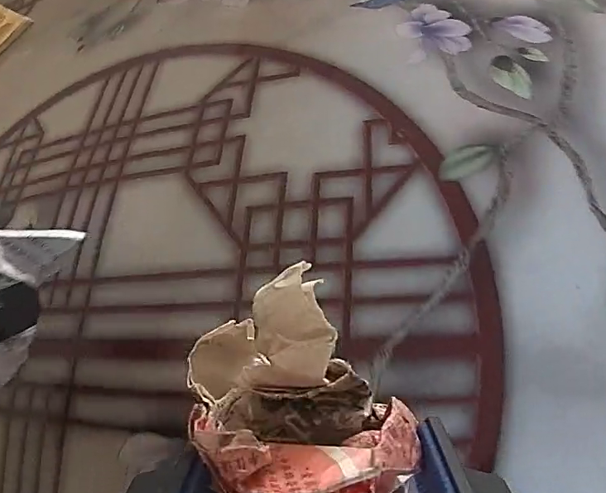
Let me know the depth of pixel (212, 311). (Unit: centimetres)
Around 23cm.

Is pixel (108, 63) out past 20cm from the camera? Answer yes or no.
Yes.

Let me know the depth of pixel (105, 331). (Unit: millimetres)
Pixel (105, 331) sits about 237mm away.

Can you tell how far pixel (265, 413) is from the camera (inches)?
Roughly 4in from the viewpoint.

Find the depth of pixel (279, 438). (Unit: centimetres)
Estimated at 10cm.

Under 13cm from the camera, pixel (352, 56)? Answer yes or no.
No.

